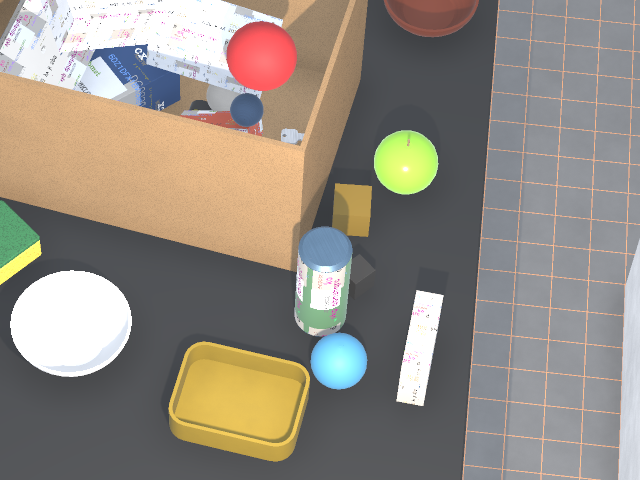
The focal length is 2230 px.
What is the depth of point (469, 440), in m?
3.01
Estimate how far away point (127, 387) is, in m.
2.24
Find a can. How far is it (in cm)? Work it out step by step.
Position in the image: (322, 281)
Edge pixels: (296, 279), (348, 283)
Size in pixels = sqrt((348 - 296)^2 + (283 - 279)^2) = 52 px
Physical size: about 5.2 cm
Distance from the camera = focal length * physical size / size in pixels = 2230 * 5.2 / 52 = 223.0 cm
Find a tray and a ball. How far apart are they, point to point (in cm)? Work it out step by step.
Tray: pixel (239, 401), depth: about 223.4 cm
Ball: pixel (246, 109), depth: about 226.2 cm
Difference across the image: about 29.4 cm
Depth difference = 226.2 - 223.4 = 2.8 cm
Distance = sqrt(difference across the image^2 + depth difference^2) = sqrt(29.4^2 + 2.8^2) = 29.5 cm
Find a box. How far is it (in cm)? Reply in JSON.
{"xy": [201, 40], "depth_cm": 228.6}
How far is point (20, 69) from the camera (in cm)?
230.6
